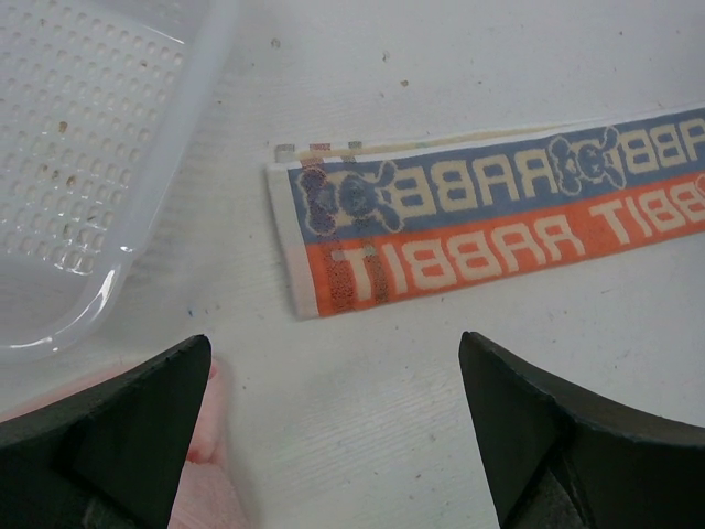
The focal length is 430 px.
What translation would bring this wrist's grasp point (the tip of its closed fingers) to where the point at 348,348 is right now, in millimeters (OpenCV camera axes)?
(0, 35, 169)

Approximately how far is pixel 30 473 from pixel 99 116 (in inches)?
11.64

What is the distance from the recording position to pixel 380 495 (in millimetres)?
309

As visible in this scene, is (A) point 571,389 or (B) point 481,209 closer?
(A) point 571,389

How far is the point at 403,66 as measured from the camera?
36.0 centimetres

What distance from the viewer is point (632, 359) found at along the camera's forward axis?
1.239ft

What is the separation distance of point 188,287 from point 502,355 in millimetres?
238

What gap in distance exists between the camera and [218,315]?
0.298 m

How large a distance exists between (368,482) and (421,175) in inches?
9.32

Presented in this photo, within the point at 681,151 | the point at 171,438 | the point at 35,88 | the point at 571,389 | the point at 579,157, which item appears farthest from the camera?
the point at 681,151

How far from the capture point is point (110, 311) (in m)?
0.282

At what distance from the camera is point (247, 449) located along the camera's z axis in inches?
11.46

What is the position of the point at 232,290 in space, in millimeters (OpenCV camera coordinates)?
(-89, 16, 303)

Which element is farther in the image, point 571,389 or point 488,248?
point 488,248

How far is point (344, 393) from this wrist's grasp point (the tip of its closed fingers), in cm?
17.7

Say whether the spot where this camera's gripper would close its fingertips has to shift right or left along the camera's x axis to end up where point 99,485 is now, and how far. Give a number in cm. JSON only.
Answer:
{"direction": "left", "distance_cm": 4.2}

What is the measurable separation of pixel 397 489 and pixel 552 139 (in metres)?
0.320

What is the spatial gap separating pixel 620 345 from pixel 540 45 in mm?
284

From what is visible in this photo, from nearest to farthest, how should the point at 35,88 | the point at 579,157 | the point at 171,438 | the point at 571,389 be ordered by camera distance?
the point at 571,389
the point at 171,438
the point at 35,88
the point at 579,157

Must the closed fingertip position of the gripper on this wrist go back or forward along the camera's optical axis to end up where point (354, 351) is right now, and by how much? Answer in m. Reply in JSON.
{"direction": "forward", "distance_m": 0.170}

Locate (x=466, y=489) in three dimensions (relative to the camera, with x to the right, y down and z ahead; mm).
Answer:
(81, 169, 325)

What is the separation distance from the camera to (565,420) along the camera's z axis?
0.077 metres

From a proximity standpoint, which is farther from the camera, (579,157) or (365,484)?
(579,157)

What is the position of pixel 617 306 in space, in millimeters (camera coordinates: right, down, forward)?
(230, 35, 380)

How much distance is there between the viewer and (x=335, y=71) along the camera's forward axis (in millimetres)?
344

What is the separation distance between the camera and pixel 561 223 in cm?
37.3

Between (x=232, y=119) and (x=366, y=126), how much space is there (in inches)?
4.06
